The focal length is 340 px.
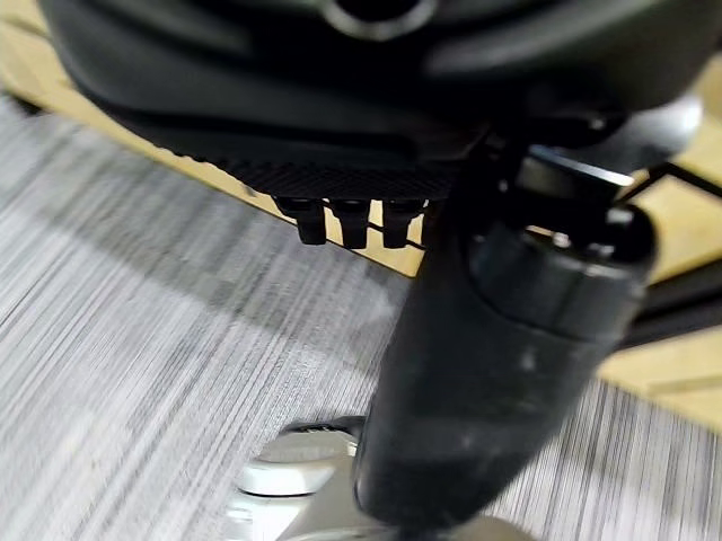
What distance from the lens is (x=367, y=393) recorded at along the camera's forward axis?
59.5 centimetres

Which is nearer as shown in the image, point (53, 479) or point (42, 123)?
point (53, 479)

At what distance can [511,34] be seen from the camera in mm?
39

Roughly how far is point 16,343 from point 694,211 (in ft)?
2.956

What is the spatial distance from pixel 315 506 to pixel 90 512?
1.657ft

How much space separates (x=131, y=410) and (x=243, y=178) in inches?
24.71

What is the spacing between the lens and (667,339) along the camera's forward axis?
0.422 metres

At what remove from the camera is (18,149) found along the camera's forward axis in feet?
2.173

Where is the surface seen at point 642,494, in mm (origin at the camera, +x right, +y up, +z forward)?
(474, -379, 616)

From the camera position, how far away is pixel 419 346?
6.6 centimetres

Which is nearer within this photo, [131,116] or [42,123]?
[131,116]

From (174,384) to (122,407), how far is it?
7.9cm

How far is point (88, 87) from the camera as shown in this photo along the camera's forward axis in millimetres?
50

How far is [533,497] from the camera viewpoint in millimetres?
589

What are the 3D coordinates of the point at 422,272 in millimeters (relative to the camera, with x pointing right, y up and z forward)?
(8, 2, 64)

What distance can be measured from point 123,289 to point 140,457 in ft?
0.922

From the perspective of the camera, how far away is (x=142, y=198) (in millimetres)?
661

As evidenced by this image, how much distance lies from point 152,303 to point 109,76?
663mm

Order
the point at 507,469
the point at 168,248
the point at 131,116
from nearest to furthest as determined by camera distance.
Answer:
the point at 131,116 < the point at 507,469 < the point at 168,248

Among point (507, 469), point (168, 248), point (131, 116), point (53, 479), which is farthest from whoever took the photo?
point (168, 248)

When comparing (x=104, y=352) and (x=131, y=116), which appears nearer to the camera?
(x=131, y=116)

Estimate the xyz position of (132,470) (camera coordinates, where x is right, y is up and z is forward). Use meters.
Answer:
(-0.373, -0.281, 0.515)

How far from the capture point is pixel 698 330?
376 mm
